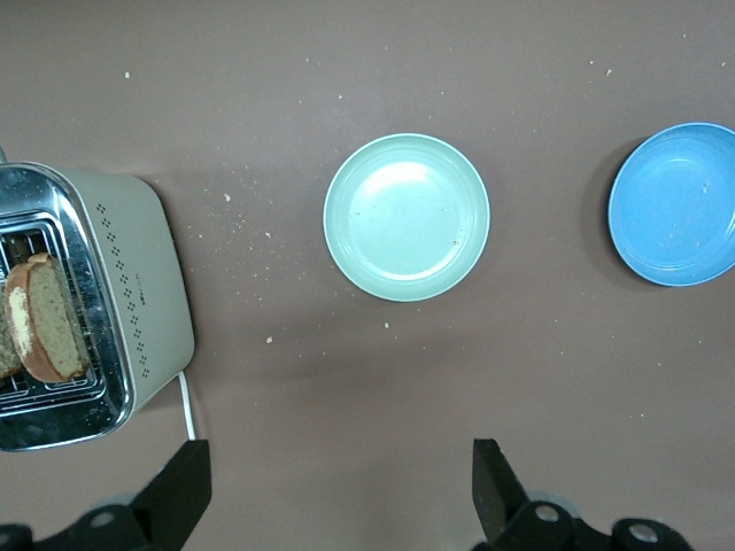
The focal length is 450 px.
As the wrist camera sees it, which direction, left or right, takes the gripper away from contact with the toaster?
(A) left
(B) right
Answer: (B) right
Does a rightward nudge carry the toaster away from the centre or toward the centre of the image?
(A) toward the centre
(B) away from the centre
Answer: (A) toward the centre
